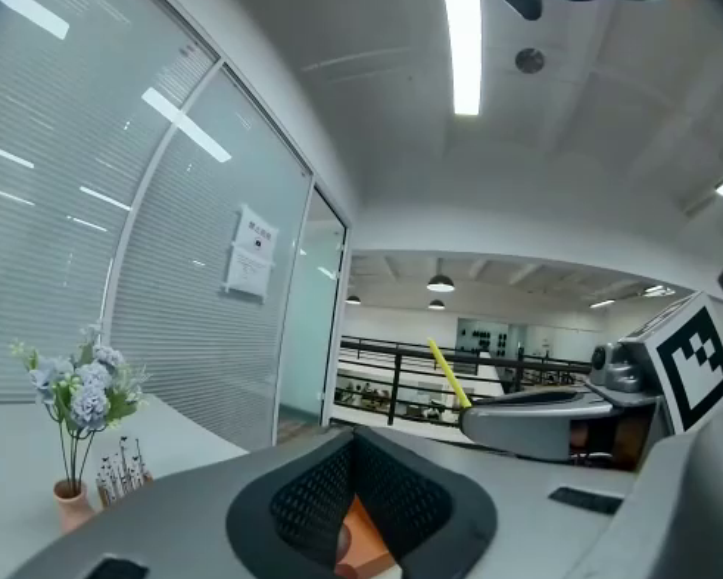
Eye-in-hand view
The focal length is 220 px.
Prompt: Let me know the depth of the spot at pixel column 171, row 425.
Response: Approx. 0.48 m.

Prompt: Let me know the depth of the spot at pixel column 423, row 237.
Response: Approx. 2.58 m.

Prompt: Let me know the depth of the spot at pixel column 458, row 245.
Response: Approx. 2.45 m.

